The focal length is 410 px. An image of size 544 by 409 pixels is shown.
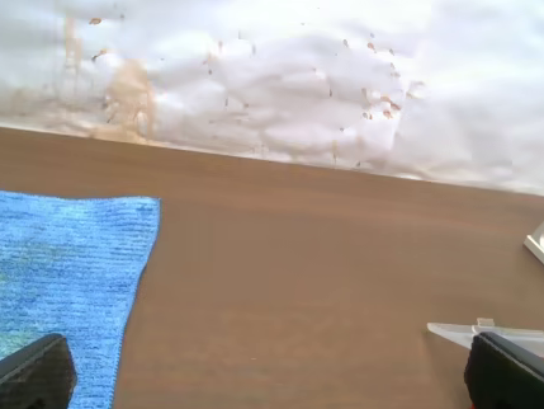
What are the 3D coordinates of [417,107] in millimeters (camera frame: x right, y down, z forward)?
(217, -144, 619)

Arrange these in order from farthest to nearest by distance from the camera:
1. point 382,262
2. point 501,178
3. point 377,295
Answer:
point 501,178
point 382,262
point 377,295

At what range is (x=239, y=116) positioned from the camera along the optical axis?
1.965ft

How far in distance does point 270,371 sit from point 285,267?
126mm

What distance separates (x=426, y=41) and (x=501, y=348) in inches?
22.82

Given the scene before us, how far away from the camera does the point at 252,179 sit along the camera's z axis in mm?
561

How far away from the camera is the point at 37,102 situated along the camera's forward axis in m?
0.562

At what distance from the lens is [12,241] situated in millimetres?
362

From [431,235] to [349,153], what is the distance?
7.42 inches

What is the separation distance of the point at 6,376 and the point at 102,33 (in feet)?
1.806

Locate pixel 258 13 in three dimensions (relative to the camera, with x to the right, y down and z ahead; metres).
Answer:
(-0.019, -0.250, 0.539)

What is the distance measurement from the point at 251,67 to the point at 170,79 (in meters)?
0.113

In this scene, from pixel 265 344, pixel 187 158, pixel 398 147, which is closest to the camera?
pixel 265 344

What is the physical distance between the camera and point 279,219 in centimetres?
48.7

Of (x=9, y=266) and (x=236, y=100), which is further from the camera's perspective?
(x=236, y=100)

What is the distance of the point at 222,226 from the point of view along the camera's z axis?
0.451 metres

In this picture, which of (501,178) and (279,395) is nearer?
(279,395)

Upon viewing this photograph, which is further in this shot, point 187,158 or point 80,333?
point 187,158

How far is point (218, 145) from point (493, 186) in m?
0.460

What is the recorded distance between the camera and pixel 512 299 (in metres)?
0.434

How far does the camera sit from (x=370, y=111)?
61.4 cm

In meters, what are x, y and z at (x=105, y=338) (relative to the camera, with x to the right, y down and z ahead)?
(-0.121, 0.097, 0.294)

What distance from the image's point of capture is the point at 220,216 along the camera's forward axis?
468 millimetres
